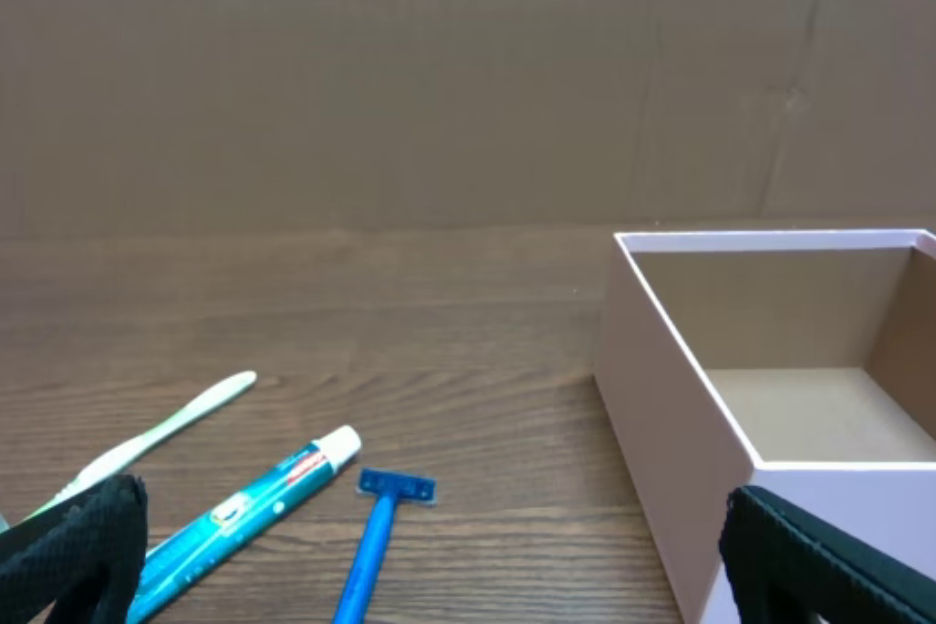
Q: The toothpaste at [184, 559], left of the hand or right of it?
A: Left, as far as I can tell.
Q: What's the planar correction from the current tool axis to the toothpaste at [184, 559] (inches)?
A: It's 4.5 inches left and 5.9 inches down.
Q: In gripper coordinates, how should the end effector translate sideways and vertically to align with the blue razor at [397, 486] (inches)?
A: Shift 0.8 inches left and 5.9 inches down.
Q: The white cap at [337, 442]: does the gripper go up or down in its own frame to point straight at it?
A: It's down.
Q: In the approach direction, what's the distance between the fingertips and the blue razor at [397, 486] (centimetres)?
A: Approximately 16.1 centimetres.
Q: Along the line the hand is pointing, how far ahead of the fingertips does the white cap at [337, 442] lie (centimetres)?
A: Roughly 18.2 centimetres.
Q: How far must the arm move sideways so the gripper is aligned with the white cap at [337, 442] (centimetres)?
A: 5.4 centimetres left, approximately.
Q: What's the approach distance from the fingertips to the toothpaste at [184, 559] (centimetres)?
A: Around 11.5 centimetres to go.
